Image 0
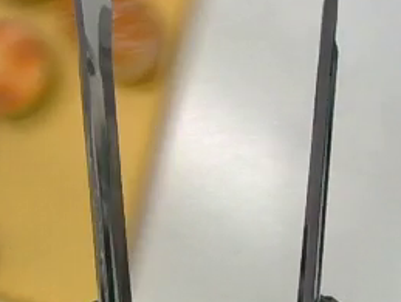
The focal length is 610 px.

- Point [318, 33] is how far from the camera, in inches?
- roughly 15.8 in
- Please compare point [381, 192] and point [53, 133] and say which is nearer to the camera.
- point [381, 192]
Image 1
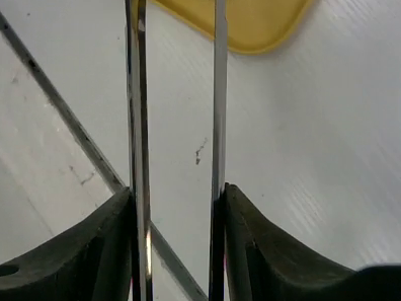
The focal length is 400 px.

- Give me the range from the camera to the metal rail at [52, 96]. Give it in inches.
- roughly 14.2 in
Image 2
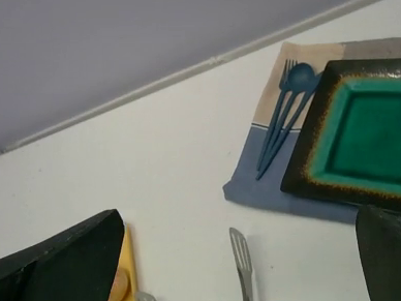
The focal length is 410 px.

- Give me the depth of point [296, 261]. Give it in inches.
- roughly 18.2 in
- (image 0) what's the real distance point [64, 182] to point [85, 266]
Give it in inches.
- roughly 2.4 in
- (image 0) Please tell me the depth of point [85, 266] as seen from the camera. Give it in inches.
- roughly 16.2 in
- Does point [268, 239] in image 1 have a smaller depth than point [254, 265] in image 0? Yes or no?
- yes
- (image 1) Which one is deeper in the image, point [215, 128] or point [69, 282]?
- point [215, 128]
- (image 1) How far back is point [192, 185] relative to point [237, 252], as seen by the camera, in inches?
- roughly 8.5 in
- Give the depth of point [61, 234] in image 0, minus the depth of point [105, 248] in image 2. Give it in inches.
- 11.1 in
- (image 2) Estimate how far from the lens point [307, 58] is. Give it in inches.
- roughly 22.8 in
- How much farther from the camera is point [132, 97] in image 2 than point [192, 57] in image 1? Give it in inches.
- 20.8 in
